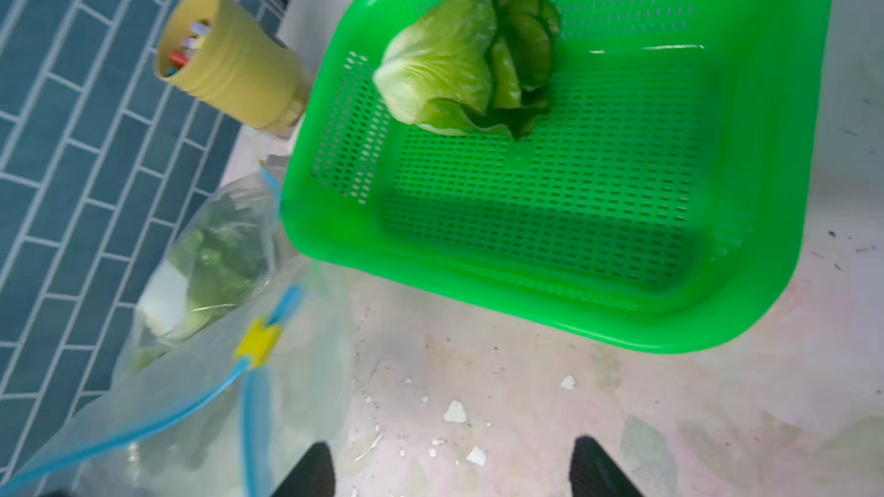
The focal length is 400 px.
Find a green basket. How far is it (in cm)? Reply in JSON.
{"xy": [619, 228], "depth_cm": 31.1}
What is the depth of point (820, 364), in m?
0.239
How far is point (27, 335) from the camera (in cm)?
51.6
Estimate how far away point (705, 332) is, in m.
0.192
